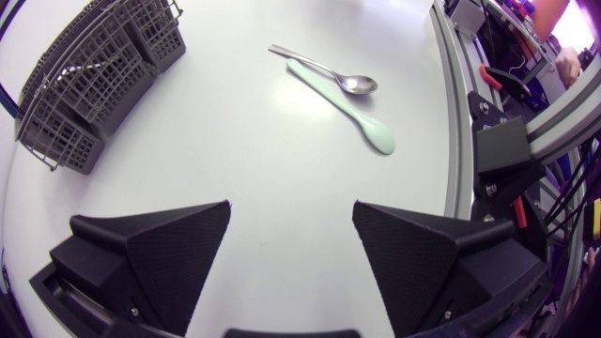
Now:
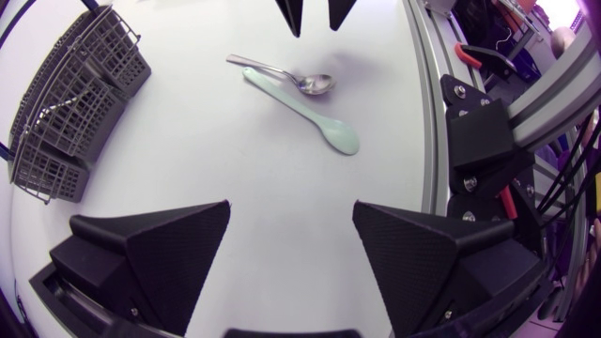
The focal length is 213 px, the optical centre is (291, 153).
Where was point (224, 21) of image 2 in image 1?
[265, 12]
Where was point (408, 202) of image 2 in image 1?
[431, 204]
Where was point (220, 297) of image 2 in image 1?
[244, 288]
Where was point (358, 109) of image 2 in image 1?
[394, 113]
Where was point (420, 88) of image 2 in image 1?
[446, 102]
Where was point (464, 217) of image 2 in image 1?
[485, 219]
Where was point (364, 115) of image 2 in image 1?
[399, 119]
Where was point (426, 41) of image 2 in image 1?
[455, 60]
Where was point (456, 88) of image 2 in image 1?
[481, 105]
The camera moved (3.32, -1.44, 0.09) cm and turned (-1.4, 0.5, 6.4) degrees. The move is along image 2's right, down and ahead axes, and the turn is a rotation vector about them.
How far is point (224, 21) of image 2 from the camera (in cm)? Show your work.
Same point in image 1: (265, 12)
Lens distortion: too large to triangulate
Estimated depth ≈ 25.3 cm
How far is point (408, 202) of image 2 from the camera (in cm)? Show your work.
Same point in image 1: (431, 204)
Lens distortion: too large to triangulate
Estimated depth ≈ 16.4 cm
